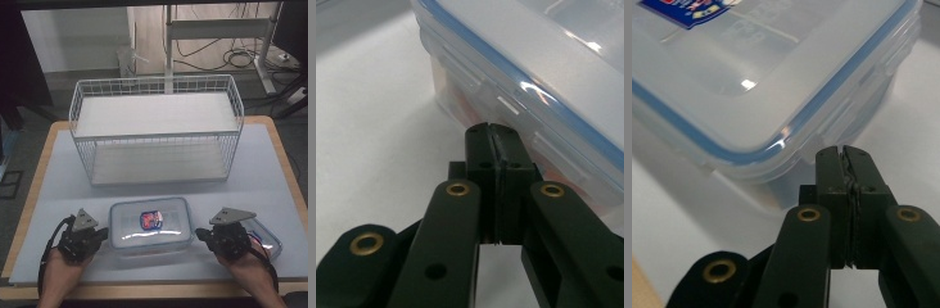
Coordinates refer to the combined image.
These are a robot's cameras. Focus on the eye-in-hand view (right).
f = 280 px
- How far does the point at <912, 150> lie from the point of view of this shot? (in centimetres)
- Roughly 15.4 cm.
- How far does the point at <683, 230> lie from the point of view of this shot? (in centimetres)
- Roughly 15.8 cm.
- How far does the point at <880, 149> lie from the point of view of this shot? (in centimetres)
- Roughly 15.9 cm.
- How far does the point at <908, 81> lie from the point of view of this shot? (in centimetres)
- Roughly 17.9 cm.
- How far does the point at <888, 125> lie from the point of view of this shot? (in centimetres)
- Roughly 16.6 cm.
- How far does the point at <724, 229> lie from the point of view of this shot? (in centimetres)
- Roughly 15.4 cm.
